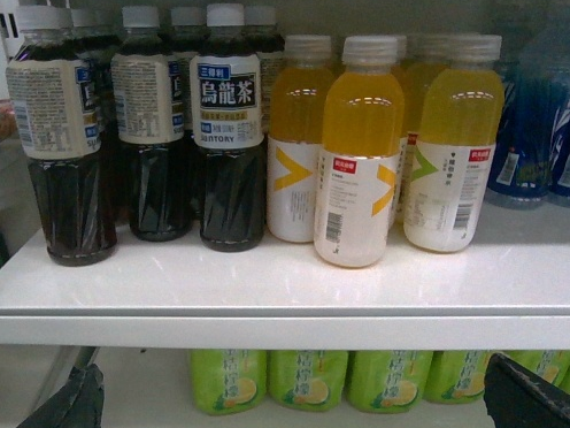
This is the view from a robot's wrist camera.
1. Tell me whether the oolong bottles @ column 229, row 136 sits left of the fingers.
Yep
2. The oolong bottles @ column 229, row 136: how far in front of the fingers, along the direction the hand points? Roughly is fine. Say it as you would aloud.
Thirty-two centimetres
